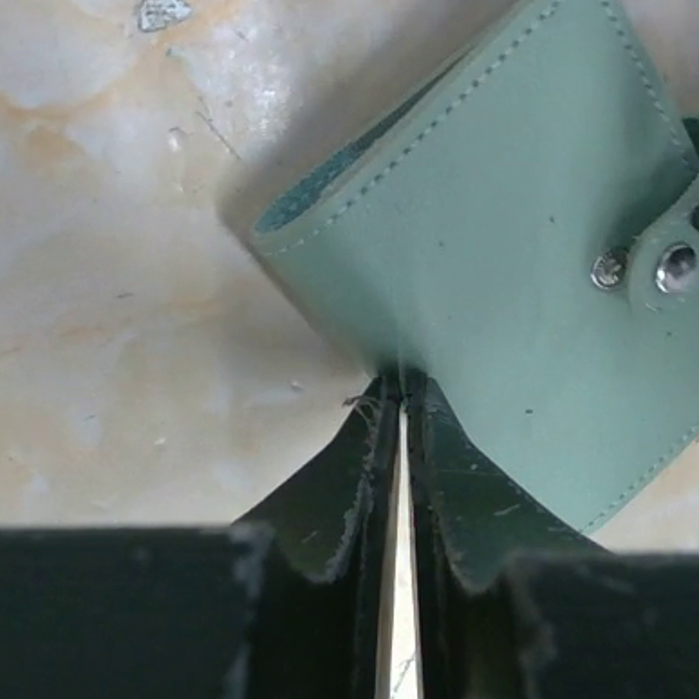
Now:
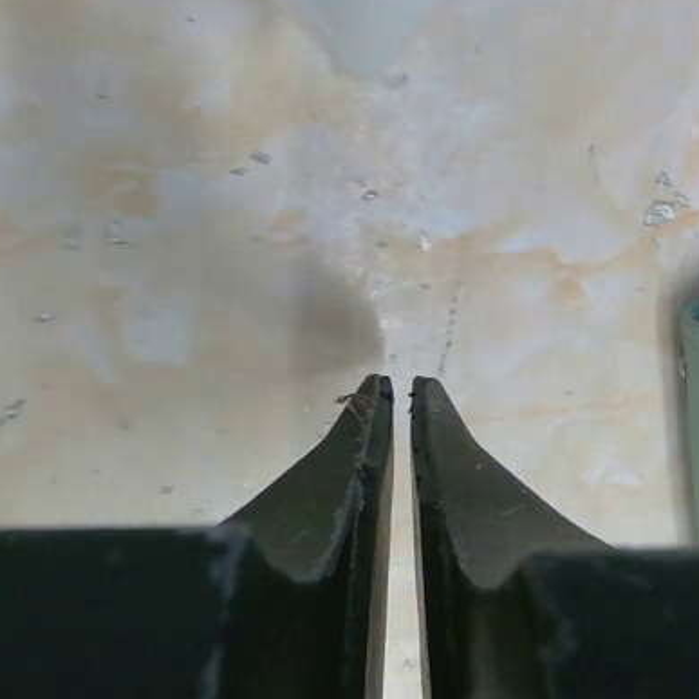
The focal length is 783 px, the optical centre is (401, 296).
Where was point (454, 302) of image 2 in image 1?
out of view
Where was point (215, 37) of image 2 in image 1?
out of view
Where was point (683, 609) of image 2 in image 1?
on the gripper
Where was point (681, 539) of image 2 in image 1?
hidden
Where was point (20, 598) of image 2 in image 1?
on the gripper
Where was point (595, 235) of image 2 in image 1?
[59, 58]
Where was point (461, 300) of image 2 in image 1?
out of view
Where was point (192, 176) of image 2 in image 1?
out of view
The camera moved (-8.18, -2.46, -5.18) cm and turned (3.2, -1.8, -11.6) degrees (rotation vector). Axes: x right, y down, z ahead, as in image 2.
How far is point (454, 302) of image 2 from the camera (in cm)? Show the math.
In image 1: out of view, so can't triangulate
Depth ≈ 16.4 cm
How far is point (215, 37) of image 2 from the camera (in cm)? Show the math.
In image 1: out of view, so can't triangulate
Depth ≈ 13.0 cm
